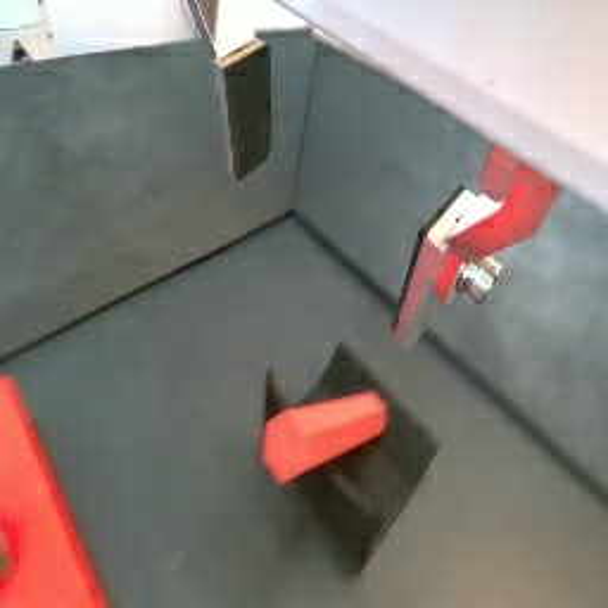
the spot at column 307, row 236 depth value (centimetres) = 55
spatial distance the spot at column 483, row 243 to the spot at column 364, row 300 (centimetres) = 39
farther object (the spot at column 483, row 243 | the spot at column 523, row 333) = spot at column 523, row 333
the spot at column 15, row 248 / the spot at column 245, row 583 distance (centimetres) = 33
